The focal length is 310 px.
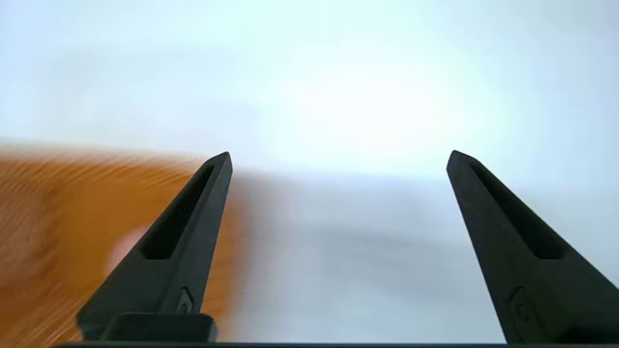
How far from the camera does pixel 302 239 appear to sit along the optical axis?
0.996 ft

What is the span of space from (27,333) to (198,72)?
12.81 inches

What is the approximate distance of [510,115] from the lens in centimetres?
25.8

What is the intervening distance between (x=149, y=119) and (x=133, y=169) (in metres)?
0.060

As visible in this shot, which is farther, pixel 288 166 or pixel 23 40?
pixel 23 40

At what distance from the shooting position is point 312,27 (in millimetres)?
295

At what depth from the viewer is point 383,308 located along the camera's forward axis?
287mm

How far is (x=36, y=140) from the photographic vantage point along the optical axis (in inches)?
14.92

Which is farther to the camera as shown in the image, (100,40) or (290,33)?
(100,40)

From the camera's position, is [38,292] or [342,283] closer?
[342,283]

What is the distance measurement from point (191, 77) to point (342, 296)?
0.270 metres

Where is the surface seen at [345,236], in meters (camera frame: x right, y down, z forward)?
(0.033, 0.056, 0.294)

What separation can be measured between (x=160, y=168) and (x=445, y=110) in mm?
293

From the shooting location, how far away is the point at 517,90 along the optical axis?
0.256 m

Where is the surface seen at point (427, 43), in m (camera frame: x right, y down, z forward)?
(0.103, -0.116, 0.272)

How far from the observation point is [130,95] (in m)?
0.346

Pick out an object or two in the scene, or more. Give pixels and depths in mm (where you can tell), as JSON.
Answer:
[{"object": "basket", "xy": [58, 232], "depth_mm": 354}, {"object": "peach", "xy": [124, 249]}]

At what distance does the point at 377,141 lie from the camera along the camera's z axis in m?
0.284
